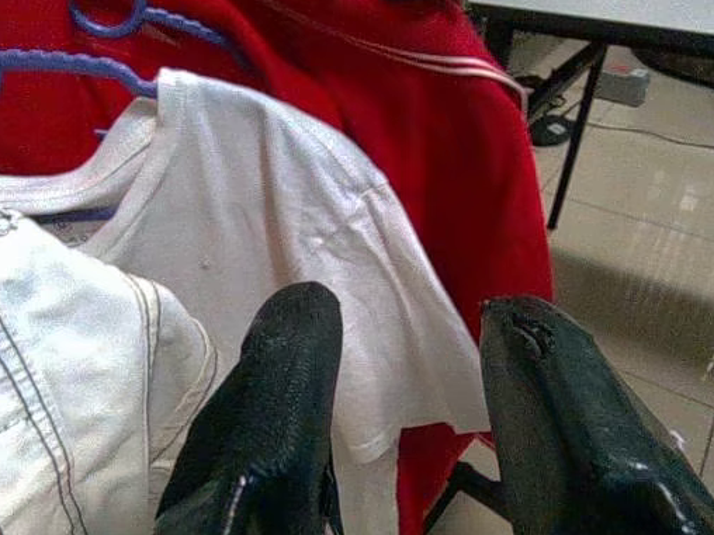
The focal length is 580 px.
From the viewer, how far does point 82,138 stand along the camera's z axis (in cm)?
26.2

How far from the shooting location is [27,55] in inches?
8.74

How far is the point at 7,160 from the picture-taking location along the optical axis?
0.26 metres

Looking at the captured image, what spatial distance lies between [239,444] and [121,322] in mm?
146

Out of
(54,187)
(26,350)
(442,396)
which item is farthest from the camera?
(442,396)

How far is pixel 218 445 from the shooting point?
0.06m

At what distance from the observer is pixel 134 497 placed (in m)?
0.20

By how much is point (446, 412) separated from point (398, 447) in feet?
0.35

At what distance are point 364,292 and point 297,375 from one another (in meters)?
0.25

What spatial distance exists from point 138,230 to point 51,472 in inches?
4.86

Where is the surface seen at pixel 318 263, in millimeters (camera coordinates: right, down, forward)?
(-20, -2, 301)

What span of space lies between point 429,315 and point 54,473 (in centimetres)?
21.0

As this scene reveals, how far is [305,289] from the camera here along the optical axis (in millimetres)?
92

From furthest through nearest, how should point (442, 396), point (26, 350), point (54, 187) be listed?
1. point (442, 396)
2. point (54, 187)
3. point (26, 350)

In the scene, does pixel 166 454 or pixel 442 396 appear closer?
pixel 166 454

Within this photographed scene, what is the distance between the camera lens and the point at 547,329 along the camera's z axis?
78 millimetres

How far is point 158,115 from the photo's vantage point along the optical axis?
0.24m

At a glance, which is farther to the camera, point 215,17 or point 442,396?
point 442,396

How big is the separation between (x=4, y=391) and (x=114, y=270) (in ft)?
0.16

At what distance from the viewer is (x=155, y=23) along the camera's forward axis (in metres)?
0.26

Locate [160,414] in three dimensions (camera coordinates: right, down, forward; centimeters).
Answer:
(-7.5, 5.6, 21.9)

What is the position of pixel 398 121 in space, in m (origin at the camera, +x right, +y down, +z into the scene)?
(0.021, -0.075, 0.295)
